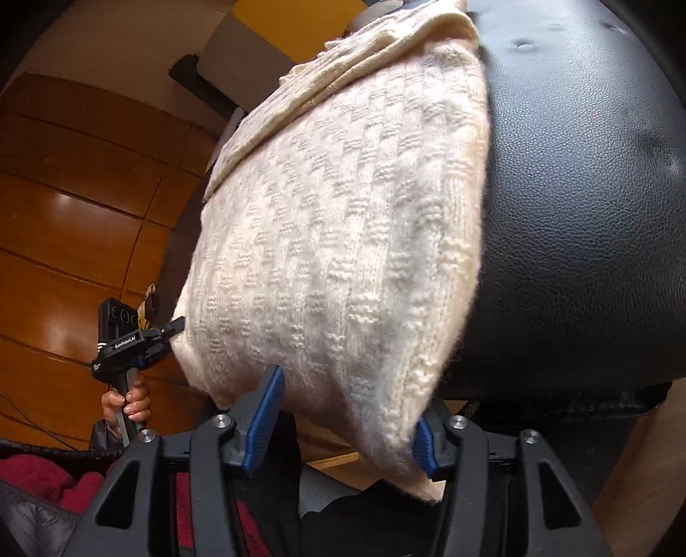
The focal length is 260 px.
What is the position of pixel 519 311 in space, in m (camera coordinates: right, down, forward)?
(0.070, 0.005, 0.084)

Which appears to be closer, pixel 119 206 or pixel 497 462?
pixel 497 462

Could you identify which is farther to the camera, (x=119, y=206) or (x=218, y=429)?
(x=119, y=206)

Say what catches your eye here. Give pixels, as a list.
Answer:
- wooden floor (77,193)

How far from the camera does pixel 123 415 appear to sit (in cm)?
26.5

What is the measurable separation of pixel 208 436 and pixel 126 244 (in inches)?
56.23

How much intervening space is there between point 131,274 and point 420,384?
1427 millimetres

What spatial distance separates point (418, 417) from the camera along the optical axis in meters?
0.09

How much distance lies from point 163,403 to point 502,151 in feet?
4.76

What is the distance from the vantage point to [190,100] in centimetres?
105.2

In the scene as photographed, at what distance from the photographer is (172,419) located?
1.04m

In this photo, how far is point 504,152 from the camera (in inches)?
3.63

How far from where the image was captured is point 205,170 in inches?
51.73

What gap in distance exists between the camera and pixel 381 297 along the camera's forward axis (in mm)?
105

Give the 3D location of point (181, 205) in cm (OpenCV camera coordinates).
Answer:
(-86.6, -52.8, 122.3)

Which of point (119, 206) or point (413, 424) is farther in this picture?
point (119, 206)

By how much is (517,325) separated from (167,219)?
5.013 feet

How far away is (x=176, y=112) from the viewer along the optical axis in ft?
3.69
